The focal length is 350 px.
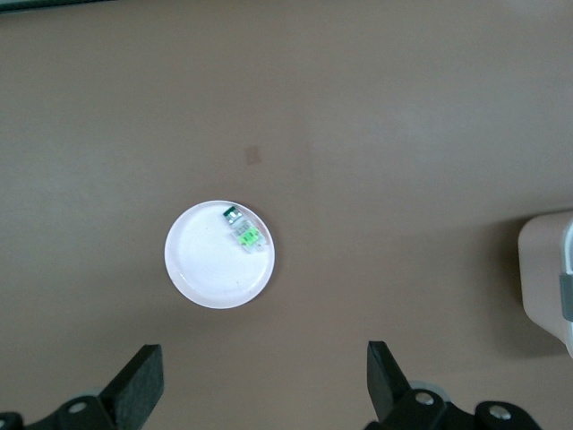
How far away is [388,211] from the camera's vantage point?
1.963 ft

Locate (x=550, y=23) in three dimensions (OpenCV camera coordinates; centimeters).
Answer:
(43.6, -32.6, 57.8)

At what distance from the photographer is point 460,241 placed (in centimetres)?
60.2

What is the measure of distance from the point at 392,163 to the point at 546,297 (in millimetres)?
311

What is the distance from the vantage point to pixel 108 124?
23.06 inches

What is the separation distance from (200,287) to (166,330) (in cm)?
10.0

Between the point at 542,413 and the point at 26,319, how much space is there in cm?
93.7

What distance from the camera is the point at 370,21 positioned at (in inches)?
22.70

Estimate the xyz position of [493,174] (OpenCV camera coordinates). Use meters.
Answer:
(0.353, -0.077, 0.595)

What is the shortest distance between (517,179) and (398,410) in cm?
62.5

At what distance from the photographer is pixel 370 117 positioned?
0.59 meters

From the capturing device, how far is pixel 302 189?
1.952 ft

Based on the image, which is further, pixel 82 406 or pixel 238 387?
pixel 238 387

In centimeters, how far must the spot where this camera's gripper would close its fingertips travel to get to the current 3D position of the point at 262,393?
52.1

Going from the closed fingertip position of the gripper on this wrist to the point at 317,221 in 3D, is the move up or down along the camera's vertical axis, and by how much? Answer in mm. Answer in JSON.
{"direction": "up", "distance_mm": 57}

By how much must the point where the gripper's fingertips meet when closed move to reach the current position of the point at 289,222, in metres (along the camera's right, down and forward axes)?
(0.011, -0.056, 0.435)

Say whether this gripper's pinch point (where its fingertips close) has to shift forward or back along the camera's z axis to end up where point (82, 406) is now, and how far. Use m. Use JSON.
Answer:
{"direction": "back", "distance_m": 0.061}

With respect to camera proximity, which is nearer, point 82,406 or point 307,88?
point 82,406

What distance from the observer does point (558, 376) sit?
2.027ft

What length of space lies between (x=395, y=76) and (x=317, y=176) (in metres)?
0.21

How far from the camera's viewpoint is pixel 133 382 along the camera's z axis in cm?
12.2

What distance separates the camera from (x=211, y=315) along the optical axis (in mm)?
609

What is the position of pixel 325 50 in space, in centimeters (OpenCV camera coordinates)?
(6.0, -28.2, 57.9)

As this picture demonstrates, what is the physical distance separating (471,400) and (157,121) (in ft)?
2.44

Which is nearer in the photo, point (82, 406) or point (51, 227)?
point (82, 406)
